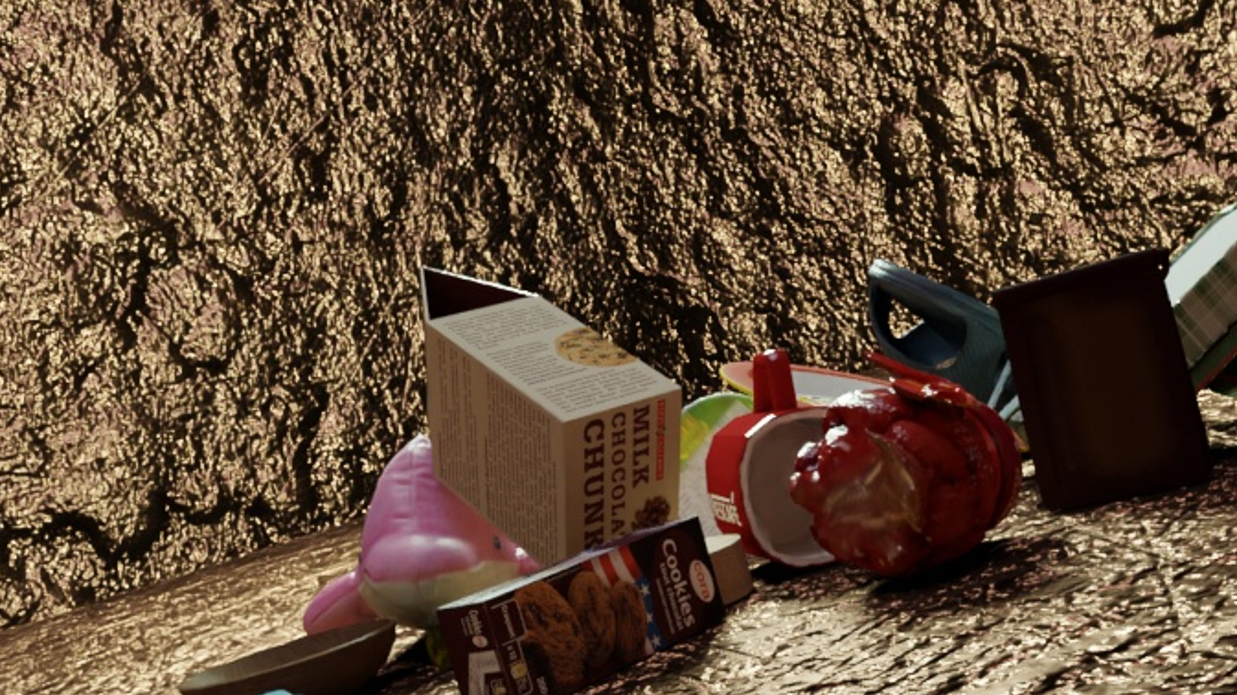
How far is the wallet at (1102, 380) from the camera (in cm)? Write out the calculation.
Edges: (1080, 267), (1135, 497)
True span ~ 11.7 cm
Apparent span = sqrt((1135 - 1080)**2 + (497 - 267)**2) = 236 px
Focal length ~ 1690 px
Distance from the camera = focal length * true span / apparent span = 1690 * 11.7 / 236 = 83.8 cm
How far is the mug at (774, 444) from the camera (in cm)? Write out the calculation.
Edges: (769, 349), (778, 563)
True span ~ 11.8 cm
Apparent span = sqrt((778 - 769)**2 + (563 - 349)**2) = 214 px
Distance from the camera = focal length * true span / apparent span = 1690 * 11.8 / 214 = 93.2 cm
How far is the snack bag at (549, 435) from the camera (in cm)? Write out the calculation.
Edges: (542, 298), (542, 565)
True span ~ 14.5 cm
Apparent span = 565 - 298 = 267 px
Distance from the camera = focal length * true span / apparent span = 1690 * 14.5 / 267 = 91.8 cm
